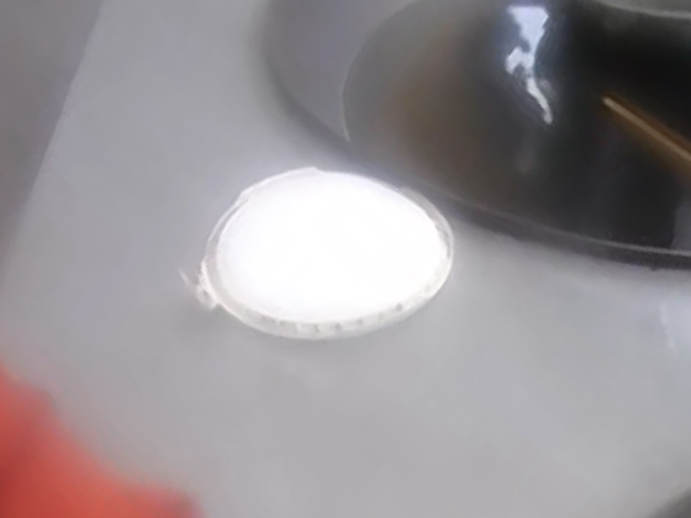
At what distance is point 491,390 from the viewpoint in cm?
60.9

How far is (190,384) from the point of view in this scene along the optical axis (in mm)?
600

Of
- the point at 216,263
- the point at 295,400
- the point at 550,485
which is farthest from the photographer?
the point at 216,263

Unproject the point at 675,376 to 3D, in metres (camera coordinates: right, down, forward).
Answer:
(0.203, 0.072, 0.601)

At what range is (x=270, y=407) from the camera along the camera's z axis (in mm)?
595

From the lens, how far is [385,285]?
25.71 inches

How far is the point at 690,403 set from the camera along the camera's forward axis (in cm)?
58.0

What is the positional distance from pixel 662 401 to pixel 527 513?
0.12 metres

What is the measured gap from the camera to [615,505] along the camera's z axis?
533mm

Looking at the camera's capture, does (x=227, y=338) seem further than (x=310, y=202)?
No

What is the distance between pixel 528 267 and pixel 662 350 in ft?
0.37

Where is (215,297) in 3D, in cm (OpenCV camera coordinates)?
(-9.0, 2.7, 66.7)

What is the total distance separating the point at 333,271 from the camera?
66.2 centimetres

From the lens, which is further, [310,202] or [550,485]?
[310,202]

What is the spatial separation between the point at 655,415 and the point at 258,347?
9.84 inches

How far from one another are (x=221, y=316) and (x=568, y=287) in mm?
240

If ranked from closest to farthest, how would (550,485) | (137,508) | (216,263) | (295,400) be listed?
(137,508) < (550,485) < (295,400) < (216,263)

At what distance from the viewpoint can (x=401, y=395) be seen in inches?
23.90

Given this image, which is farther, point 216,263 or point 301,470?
point 216,263

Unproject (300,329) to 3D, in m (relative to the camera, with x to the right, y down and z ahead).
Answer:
(-0.030, 0.047, 0.637)

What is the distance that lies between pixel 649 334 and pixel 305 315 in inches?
8.80

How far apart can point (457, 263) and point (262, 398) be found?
18.3 cm

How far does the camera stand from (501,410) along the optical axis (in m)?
0.59
